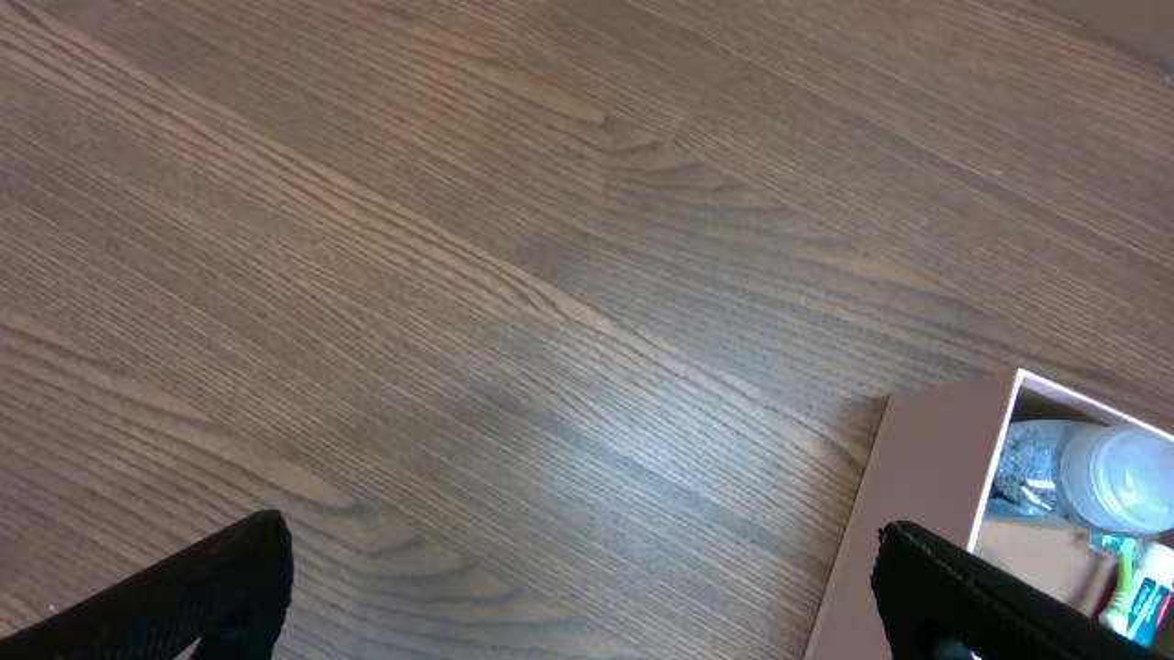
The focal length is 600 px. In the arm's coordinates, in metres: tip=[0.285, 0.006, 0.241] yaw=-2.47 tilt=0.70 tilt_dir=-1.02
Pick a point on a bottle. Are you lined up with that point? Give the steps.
Bottle: at (1083, 473)
Going straight down, the gripper lands at: (540, 495)
Gap right in the image ≈ 0.218 m
Gap up in the image ≈ 0.013 m
Image right, in the arm's axes = (cos(yaw), sin(yaw)) = (cos(-2.47), sin(-2.47)) = (-0.783, -0.622)
Image up, in the arm's axes = (-sin(yaw), cos(yaw)) = (0.622, -0.783)
Move = gap right * image right + gap up * image up = 0.218 * (-0.783, -0.622) + 0.013 * (0.622, -0.783) = (-0.163, -0.146) m
Goal = tip + move = (0.285, 0.006) + (-0.163, -0.146) = (0.122, -0.140) m
Length of the move = sqrt((-0.163)^2 + (-0.146)^2) = 0.219 m
Lined up (within 0.02 m)? 0.219 >= 0.02, so no
